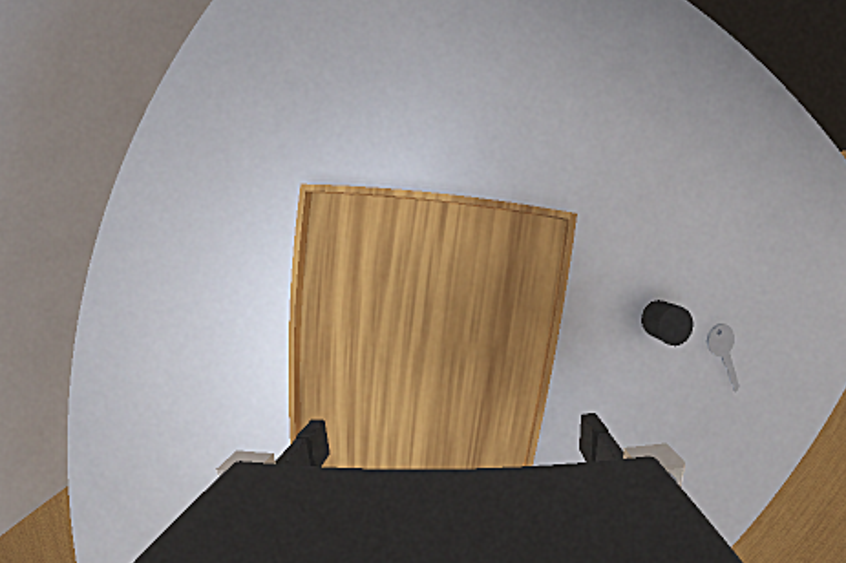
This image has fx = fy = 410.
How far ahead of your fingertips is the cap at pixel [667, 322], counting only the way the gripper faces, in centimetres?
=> 6.3 centimetres.
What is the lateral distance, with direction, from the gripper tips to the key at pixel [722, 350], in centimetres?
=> Right by 18.0 centimetres.
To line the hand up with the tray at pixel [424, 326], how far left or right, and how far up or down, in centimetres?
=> Left by 2.0 centimetres, up by 3.0 centimetres.
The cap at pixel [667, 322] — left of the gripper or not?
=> No.
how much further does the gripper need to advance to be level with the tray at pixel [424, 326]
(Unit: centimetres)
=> 8.9 centimetres.
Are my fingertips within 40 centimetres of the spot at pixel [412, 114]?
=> Yes.
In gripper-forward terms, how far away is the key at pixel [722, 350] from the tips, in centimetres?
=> 8.6 centimetres.
